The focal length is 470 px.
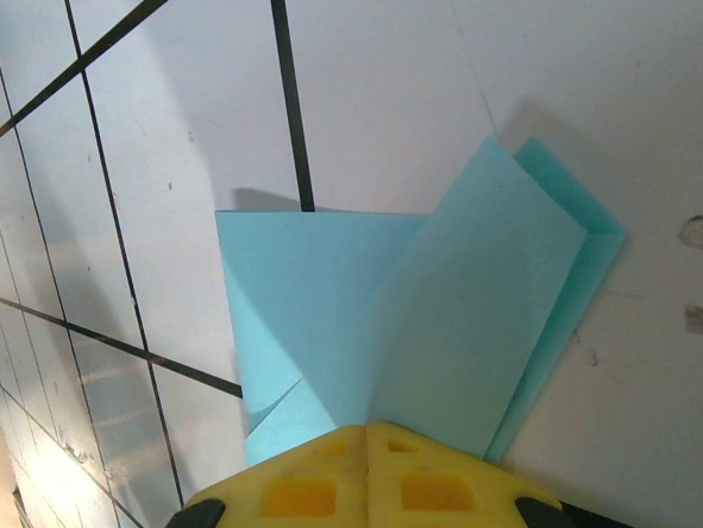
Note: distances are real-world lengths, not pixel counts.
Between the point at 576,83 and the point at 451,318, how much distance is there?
3.6 centimetres

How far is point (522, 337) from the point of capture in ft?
0.22

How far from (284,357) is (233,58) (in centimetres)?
6.4

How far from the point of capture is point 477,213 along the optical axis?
0.219ft

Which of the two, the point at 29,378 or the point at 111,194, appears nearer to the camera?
the point at 111,194

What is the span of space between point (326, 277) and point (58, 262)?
0.19 m

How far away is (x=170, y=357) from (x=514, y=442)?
0.12 metres

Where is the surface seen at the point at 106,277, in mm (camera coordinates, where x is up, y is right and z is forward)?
(-5, -94, 181)

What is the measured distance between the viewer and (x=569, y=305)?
60 mm

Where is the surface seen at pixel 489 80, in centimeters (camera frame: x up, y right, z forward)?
(2.4, 1.8, 6.2)

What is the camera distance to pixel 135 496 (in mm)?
222

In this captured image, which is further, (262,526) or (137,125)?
(137,125)

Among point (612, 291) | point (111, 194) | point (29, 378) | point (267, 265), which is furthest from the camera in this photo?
point (29, 378)

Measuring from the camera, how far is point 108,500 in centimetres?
26.2

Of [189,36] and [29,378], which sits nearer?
[189,36]

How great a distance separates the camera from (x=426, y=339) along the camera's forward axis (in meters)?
0.08

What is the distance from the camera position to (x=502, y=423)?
0.234 ft

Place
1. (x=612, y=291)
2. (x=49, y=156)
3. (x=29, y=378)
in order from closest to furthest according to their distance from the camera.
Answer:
1. (x=612, y=291)
2. (x=49, y=156)
3. (x=29, y=378)

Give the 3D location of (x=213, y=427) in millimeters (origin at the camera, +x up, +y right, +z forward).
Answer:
(-51, -43, 144)

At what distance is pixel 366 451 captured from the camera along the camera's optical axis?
0.08 meters

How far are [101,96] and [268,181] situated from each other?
85mm

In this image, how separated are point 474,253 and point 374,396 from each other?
35 mm

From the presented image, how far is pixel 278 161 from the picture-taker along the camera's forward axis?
0.10 metres
